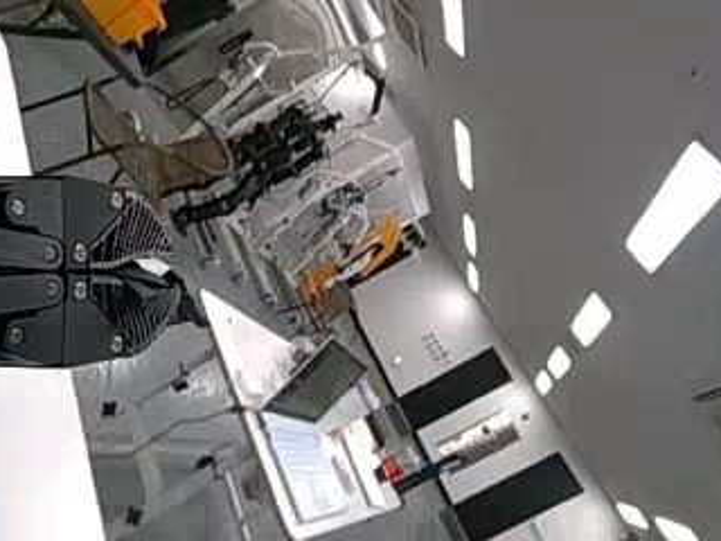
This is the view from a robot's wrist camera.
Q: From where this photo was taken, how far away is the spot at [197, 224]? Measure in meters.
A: Estimated at 3.737 meters.
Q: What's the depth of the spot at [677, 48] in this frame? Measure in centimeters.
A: Close to 229.3 centimeters.
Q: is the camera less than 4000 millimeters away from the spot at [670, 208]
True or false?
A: true
